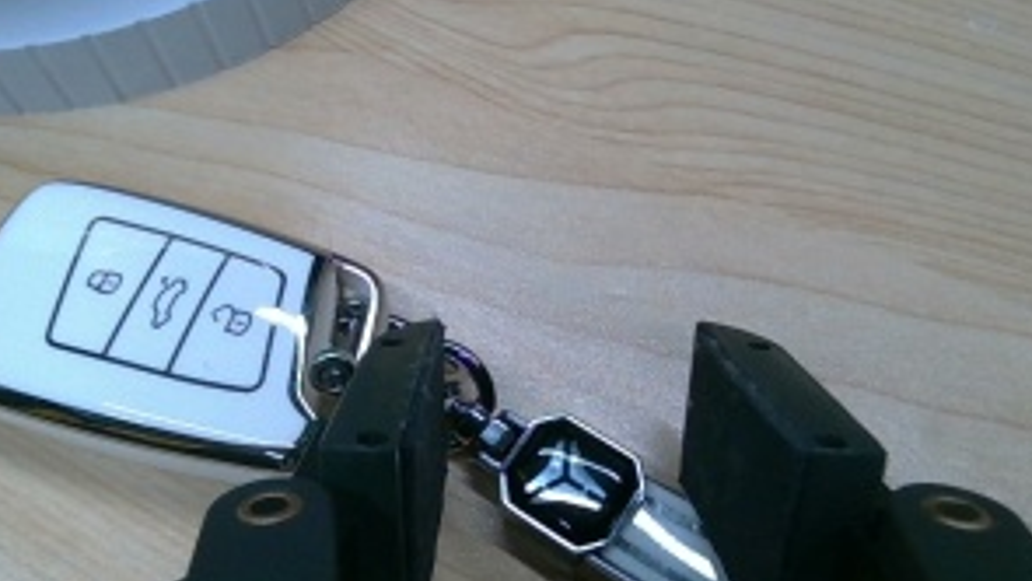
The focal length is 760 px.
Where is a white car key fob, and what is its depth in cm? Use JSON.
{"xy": [145, 323], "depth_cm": 10.9}
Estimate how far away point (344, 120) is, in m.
0.15
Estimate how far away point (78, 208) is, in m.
0.12
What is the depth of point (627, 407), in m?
0.12
